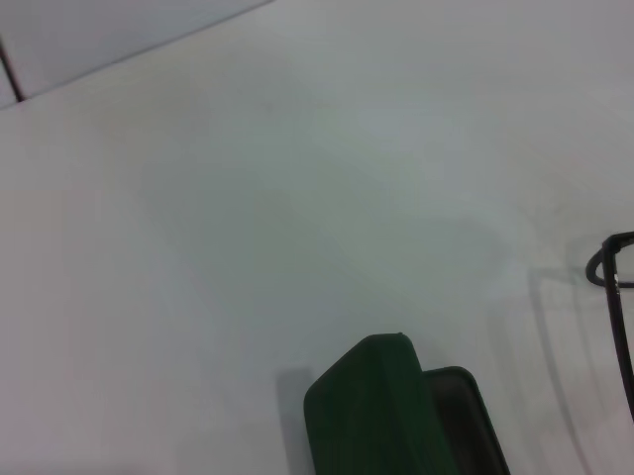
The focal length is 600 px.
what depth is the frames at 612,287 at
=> 28.6 centimeters
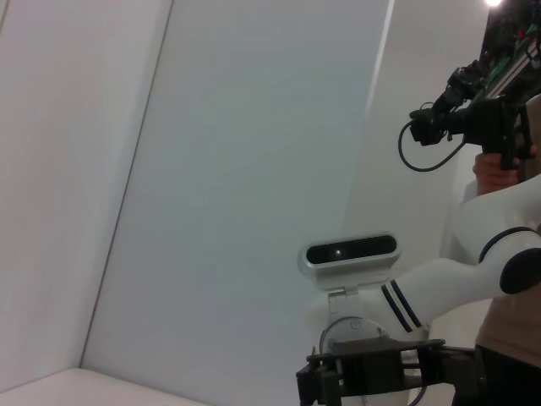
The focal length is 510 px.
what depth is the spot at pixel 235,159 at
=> 90.3 centimeters
